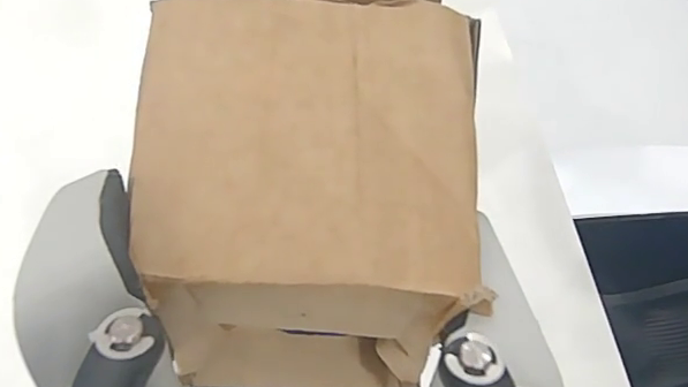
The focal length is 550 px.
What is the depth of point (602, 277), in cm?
76.0
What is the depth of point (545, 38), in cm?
144.3
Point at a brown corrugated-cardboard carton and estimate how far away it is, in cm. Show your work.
Position in the image: (305, 143)
Edges: (134, 149), (475, 149)
Size in the image = 475 - 134 = 341 px
Physical size ≈ 6.9 cm
Distance = focal length · physical size / size in the image = 550 · 6.9 / 341 = 11.1 cm
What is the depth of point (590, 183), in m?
0.75
